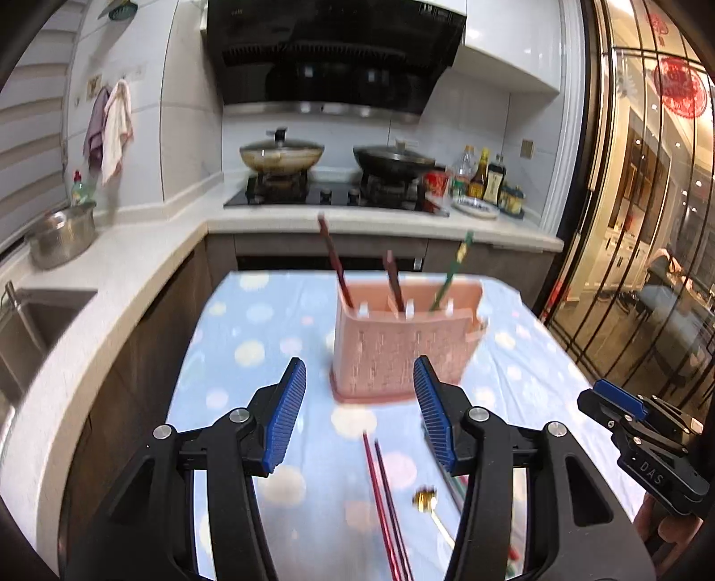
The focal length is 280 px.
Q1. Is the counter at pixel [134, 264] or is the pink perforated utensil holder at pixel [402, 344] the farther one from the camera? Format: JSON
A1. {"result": "counter"}

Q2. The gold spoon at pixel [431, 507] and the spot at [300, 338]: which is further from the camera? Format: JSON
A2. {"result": "spot at [300, 338]"}

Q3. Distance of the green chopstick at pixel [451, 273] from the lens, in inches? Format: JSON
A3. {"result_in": 12.5}

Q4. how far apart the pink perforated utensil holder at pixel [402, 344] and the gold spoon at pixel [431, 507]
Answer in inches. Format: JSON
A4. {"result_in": 7.3}

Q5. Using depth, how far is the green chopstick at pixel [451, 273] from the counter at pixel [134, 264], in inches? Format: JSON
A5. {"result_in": 23.7}

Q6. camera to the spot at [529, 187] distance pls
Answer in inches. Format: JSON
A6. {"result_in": 42.3}

